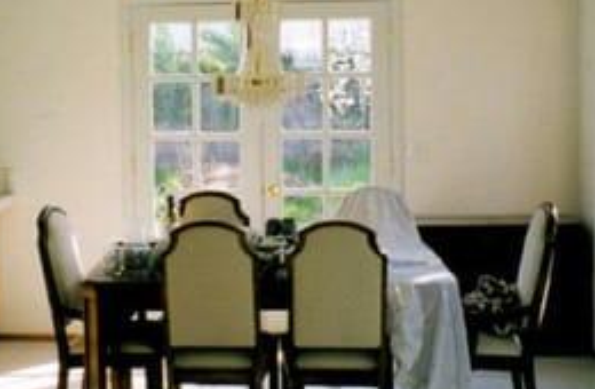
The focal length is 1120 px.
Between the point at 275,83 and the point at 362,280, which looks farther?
the point at 275,83

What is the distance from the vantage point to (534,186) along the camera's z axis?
6.91 metres

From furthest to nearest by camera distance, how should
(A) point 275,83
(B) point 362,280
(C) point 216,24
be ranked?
(C) point 216,24 > (A) point 275,83 > (B) point 362,280

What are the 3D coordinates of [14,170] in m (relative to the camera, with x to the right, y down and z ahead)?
(-1.78, -0.15, 6.91)

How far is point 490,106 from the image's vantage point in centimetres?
687

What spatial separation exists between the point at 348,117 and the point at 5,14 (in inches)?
87.6

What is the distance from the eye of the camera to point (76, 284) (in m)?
5.54

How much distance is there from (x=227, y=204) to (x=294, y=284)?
1579mm

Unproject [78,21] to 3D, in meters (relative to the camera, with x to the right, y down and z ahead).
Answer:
(-1.35, -1.07, 6.81)

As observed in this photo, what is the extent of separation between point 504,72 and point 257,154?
1.54 metres

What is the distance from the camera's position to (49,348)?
6.81 meters

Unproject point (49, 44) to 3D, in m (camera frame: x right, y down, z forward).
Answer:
(-1.54, -0.93, 6.83)

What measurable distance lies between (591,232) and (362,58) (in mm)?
1644

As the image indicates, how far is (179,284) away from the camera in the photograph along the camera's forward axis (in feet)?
15.7

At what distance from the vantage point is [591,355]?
6.69m

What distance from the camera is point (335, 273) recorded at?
4.81 metres

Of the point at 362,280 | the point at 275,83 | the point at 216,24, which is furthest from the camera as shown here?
the point at 216,24

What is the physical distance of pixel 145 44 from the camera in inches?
269

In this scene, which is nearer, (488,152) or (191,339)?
(191,339)

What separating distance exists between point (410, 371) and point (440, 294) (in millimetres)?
364

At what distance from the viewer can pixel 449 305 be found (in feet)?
16.3

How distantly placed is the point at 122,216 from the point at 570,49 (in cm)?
286

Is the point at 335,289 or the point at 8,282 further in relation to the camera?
the point at 8,282
